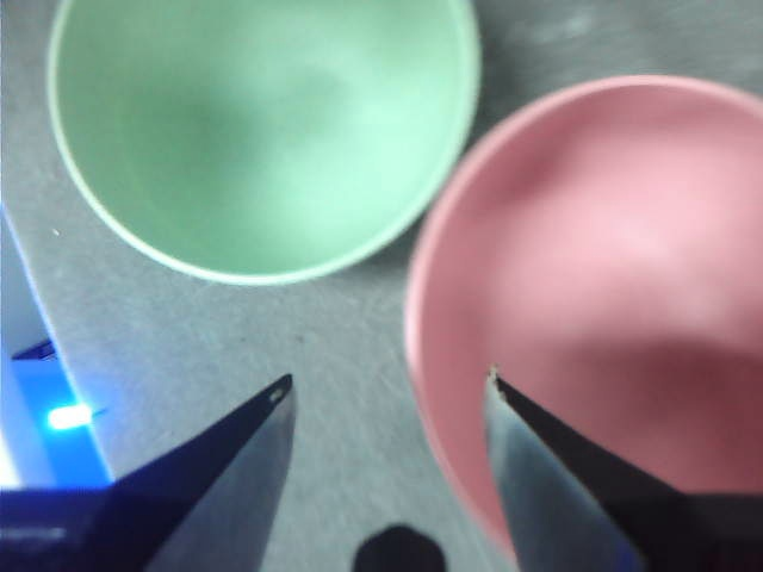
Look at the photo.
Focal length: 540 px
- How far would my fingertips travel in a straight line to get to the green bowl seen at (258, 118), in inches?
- The fingertips are 6.5 in from the green bowl seen at (258, 118).
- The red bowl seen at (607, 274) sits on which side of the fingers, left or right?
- I'm going with right.
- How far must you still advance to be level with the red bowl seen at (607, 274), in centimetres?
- Looks like 10.0 cm.
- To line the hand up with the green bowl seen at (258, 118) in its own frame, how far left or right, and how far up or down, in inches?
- Aligning the claw with the green bowl seen at (258, 118) in gripper coordinates takes 2.4 in left and 2.1 in up.
